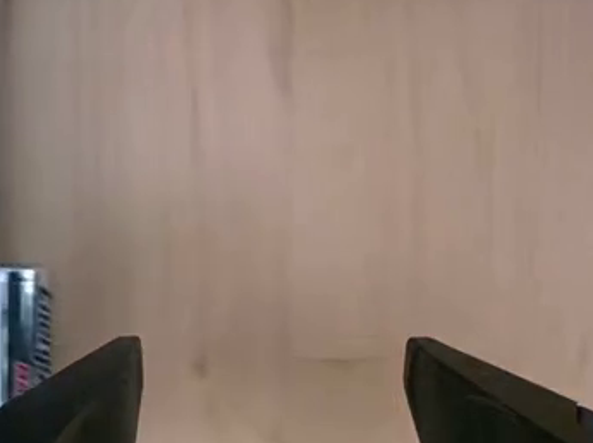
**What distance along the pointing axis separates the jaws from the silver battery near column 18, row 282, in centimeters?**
1.0 cm

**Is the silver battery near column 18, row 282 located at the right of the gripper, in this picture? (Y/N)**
N

